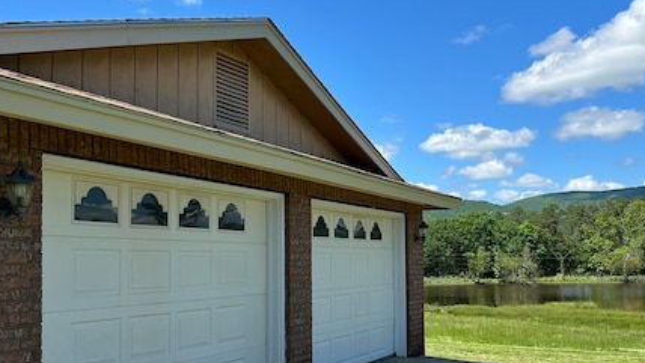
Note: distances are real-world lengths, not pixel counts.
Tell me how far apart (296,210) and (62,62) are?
3.27 meters

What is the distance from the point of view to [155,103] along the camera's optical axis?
7120 mm

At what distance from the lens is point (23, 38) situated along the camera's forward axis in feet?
18.3

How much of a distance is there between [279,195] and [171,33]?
222cm

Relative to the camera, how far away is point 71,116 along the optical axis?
4.79 m

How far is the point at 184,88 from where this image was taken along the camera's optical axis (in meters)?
7.56

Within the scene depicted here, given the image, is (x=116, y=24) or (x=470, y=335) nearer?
(x=116, y=24)

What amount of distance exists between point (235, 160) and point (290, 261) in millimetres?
2124

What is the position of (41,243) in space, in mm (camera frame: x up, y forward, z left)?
(-459, 5091, 2056)

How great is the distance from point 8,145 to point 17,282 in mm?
949

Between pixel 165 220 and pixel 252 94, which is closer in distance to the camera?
pixel 165 220

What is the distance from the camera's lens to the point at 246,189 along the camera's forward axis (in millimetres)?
7514

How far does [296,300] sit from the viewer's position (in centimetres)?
820

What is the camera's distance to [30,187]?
4.75m

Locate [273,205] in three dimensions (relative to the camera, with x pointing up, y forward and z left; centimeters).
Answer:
(-29, 813, 58)

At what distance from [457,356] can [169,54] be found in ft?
25.5

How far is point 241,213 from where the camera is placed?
25.2ft

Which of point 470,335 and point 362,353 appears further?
point 470,335

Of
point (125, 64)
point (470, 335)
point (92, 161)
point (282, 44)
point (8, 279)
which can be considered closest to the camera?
point (8, 279)

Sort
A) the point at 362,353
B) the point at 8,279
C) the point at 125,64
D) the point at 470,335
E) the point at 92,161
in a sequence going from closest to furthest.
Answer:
the point at 8,279 < the point at 92,161 < the point at 125,64 < the point at 362,353 < the point at 470,335

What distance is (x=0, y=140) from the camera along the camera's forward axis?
475cm

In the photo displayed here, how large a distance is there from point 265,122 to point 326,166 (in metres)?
1.52

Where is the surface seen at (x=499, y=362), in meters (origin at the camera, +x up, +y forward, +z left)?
(-3.18, 11.52, -3.12)
